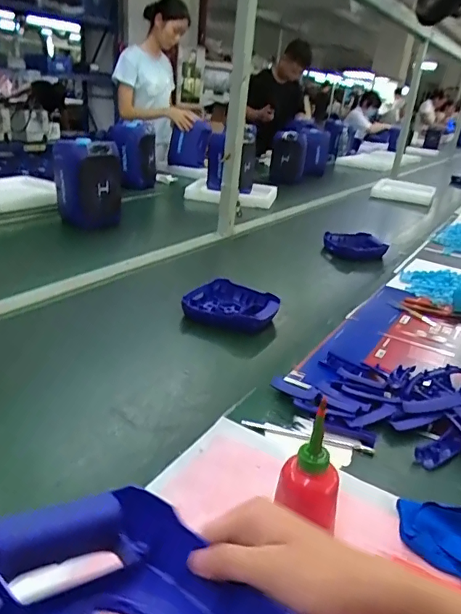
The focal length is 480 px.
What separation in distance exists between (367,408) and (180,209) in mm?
1479

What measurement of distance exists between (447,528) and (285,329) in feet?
1.852

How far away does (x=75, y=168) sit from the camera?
4.694 ft

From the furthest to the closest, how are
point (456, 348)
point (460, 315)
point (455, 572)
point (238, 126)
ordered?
point (238, 126)
point (460, 315)
point (456, 348)
point (455, 572)

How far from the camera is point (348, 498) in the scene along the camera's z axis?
54.2 cm

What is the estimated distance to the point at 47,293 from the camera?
1074 millimetres

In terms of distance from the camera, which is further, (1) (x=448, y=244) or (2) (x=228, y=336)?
(1) (x=448, y=244)

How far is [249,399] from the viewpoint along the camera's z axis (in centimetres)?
72.1

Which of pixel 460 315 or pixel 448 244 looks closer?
pixel 460 315

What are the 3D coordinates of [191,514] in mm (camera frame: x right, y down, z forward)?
(-44, 232, 534)

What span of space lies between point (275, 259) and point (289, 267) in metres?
0.053

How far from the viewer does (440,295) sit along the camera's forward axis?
1179mm

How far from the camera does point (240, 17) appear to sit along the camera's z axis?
132.2cm

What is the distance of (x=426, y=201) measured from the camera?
2.525 metres

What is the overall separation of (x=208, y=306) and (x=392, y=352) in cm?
38.3

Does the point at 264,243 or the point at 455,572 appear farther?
the point at 264,243

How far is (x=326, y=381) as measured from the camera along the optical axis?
76.6 centimetres

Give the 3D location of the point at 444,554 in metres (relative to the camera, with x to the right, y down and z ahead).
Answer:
(0.220, 0.255, 0.490)

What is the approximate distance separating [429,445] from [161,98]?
2268 millimetres

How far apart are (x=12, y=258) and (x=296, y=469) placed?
4.352ft

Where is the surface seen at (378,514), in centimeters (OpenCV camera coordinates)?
(16.7, 23.4, 53.7)

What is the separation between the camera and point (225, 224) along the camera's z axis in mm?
1567

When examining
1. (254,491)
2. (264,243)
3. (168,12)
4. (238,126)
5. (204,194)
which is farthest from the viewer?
(168,12)
